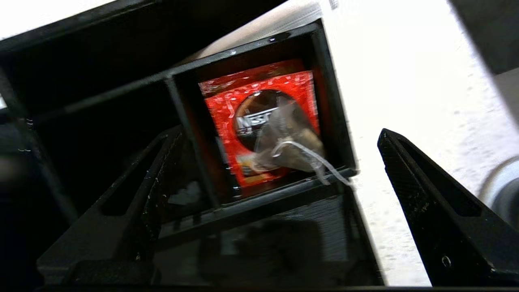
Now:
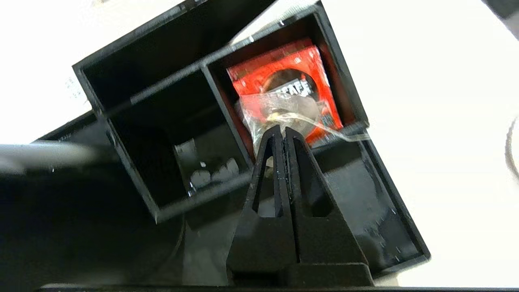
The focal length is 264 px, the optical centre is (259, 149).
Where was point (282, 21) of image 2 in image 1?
[273, 35]
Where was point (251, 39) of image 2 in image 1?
[233, 51]
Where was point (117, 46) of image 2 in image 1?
[51, 33]
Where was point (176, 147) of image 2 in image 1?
[128, 160]
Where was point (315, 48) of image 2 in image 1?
[308, 71]
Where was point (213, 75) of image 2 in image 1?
[179, 88]
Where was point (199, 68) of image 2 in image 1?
[162, 79]
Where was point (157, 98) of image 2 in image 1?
[103, 108]
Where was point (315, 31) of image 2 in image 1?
[310, 53]
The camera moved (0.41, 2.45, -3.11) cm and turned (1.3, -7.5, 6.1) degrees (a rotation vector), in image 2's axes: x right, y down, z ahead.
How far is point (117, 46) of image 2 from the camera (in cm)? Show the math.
Same point in image 1: (51, 33)
Lens distortion: small
With the camera's turn undone = (51, 33) rotated by (-1.3, 7.5, -6.1) degrees = (94, 69)
Disparity in x = 94 − 117 = -23 px
Pixels from centre = 94 − 259 = -165 px
Depth = (focal length × move right − pixels from centre × move ahead) / disparity = (264 × 0.41 − (-165) × (-3.11)) / (-23) = (108.24 − 513.15) / (-23) = -404.91 / (-23) = 17.6 cm
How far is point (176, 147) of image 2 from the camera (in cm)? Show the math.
Same point in image 1: (128, 160)
Lens distortion: small
With the camera's turn undone = (128, 160) rotated by (-1.3, 7.5, -6.1) degrees = (170, 177)
Disparity in y = 177 − 147 = 30 px
Pixels from centre = 177 − 149 = 28 px
Depth = (focal length × move down − pixels from centre × move ahead) / disparity = (264 × 2.45 − 28 × (-3.11)) / 30 = (646.8 − (-87.08)) / 30 = 733.88 / 30 = 24.5 cm
